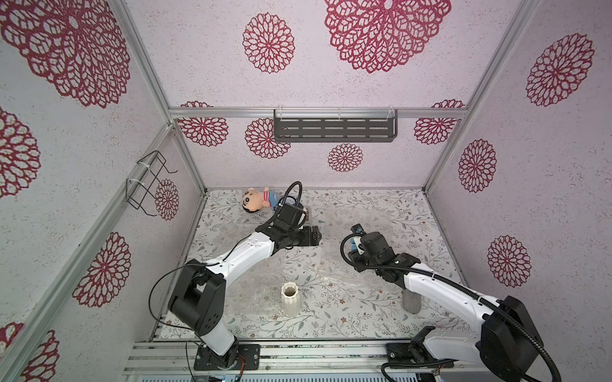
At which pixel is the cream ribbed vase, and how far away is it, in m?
(291, 304), 0.728 m
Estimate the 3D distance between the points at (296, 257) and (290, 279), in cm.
9.9
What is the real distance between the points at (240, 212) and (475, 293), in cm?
95.0
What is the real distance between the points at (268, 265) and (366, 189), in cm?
63.9
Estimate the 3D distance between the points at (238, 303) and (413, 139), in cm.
101.1
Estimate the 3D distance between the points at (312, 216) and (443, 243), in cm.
58.5
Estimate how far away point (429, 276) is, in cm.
54.3
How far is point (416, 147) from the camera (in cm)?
110.1
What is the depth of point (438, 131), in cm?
104.2
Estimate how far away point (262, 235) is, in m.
0.617
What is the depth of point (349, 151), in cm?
112.4
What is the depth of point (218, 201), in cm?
118.6
